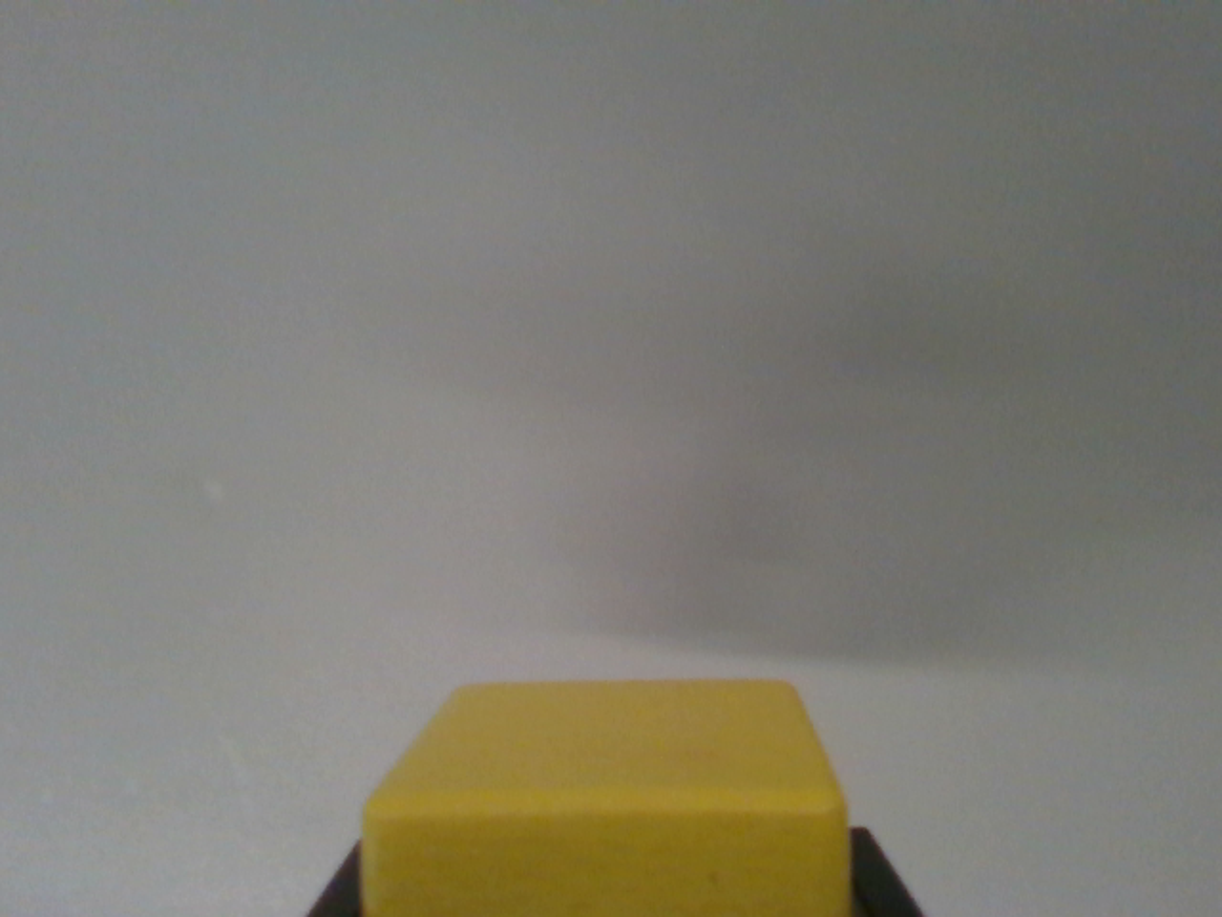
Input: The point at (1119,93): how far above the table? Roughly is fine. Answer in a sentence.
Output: Its height is 0 centimetres.
